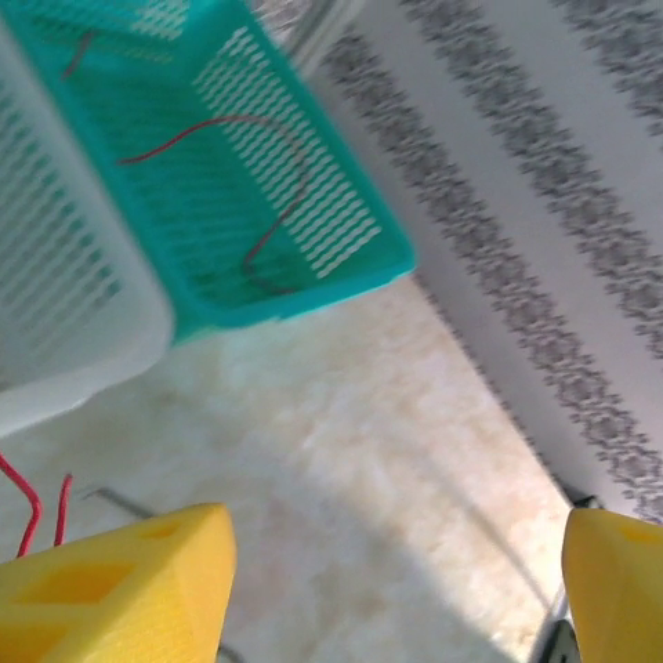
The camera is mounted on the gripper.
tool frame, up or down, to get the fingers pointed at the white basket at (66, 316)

Down.

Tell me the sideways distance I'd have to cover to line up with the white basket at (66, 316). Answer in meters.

0.188 meters to the left.

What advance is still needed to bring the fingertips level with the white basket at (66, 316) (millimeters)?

209 millimeters.

